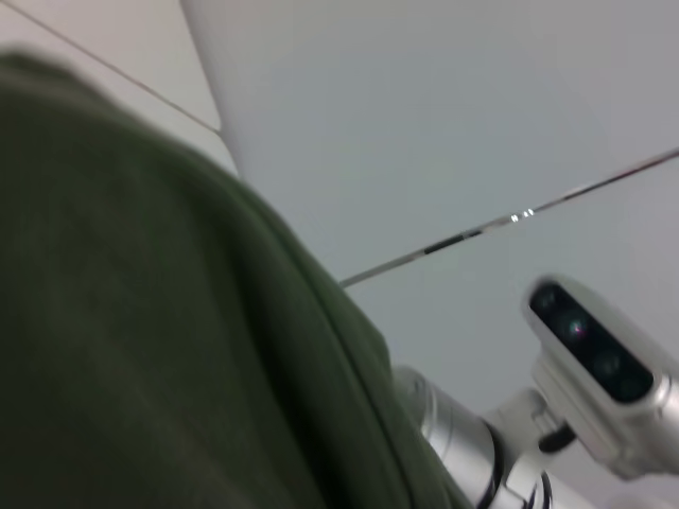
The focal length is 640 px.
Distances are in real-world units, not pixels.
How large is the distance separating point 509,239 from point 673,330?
157 millimetres

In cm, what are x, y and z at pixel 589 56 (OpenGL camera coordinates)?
(22.7, 17.8, -57.8)

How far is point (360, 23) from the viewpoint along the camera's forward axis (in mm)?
635

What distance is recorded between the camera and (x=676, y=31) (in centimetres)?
56.0

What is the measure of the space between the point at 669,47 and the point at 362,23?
0.275 metres

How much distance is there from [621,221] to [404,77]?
237 mm

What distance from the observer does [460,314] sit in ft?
1.987

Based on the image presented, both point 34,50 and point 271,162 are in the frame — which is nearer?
point 34,50

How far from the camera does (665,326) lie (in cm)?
56.5

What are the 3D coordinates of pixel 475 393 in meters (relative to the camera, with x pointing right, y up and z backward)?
(0.133, -0.127, -0.602)

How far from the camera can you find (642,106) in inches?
22.30

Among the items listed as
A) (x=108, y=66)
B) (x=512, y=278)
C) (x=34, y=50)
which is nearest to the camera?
(x=34, y=50)

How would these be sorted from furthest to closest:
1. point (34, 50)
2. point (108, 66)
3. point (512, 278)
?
point (512, 278) > point (108, 66) > point (34, 50)

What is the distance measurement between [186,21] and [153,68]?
0.533ft

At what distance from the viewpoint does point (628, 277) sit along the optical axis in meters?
0.571

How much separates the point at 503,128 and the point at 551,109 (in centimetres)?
4.4

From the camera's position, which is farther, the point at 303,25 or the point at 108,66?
the point at 303,25

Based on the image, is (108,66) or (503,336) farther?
(503,336)

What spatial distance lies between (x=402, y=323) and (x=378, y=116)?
203 mm

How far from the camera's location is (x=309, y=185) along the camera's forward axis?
64.7cm

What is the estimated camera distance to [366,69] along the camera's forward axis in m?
0.632

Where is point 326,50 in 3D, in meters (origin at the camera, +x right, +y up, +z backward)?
(-0.006, 0.206, -0.645)

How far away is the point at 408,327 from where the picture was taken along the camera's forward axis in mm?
619
